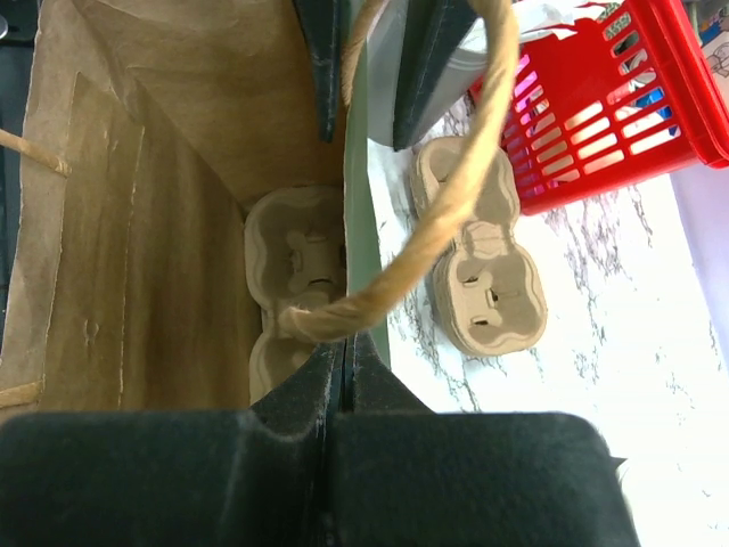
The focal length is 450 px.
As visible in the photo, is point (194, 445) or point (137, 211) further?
point (137, 211)

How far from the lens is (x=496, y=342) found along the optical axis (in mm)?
405

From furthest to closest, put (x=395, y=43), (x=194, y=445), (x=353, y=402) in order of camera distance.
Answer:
(x=395, y=43) → (x=353, y=402) → (x=194, y=445)

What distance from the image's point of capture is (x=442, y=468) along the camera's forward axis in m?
0.032

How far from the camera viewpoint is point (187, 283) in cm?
26.1

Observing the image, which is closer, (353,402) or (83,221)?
(353,402)

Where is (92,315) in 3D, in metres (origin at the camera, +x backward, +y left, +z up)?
(-0.170, 0.105, -0.015)

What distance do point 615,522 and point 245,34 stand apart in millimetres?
217

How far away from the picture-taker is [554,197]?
0.457 metres

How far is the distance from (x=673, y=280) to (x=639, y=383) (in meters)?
0.161

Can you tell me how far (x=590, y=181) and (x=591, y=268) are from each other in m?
0.175

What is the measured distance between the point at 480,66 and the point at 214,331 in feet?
0.963

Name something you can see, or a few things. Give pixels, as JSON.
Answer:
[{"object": "twine handle", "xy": [459, 219]}]

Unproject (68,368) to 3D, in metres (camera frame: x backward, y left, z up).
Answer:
(-0.154, 0.104, -0.032)

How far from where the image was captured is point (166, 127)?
23.7 cm

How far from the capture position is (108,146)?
0.185 m

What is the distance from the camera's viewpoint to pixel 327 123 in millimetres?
145

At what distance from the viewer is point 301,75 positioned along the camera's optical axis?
0.752 feet
